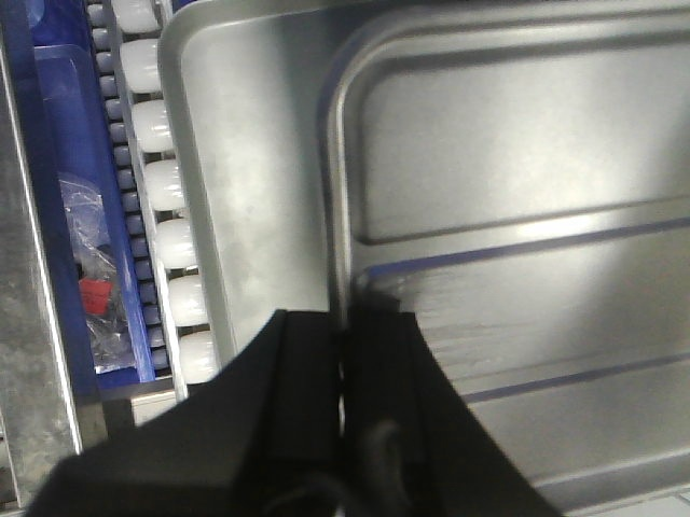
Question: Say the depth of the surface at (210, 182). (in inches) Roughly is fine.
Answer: Approximately 12in.

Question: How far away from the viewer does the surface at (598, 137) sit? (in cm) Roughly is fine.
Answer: Approximately 13cm.

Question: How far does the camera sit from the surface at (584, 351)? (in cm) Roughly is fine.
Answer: Approximately 15cm.

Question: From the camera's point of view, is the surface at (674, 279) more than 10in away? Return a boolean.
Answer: False

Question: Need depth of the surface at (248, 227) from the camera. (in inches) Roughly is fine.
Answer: Approximately 12in.

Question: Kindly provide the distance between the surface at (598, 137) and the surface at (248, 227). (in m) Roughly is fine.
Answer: Approximately 0.20m.

